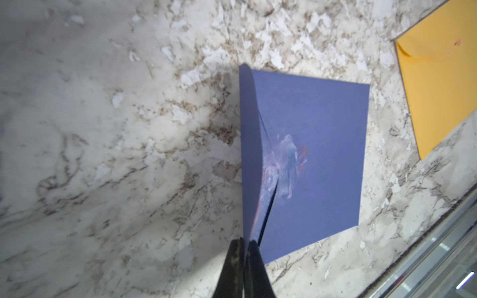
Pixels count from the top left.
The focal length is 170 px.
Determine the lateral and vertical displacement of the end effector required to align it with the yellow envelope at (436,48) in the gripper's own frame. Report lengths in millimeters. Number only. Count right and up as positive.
[171, 98]
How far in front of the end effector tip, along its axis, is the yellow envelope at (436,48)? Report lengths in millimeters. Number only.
106
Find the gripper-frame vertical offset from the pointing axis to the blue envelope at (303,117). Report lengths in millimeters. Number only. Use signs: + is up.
57
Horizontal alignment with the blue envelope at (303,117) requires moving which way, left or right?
right
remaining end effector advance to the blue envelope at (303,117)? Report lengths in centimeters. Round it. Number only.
5
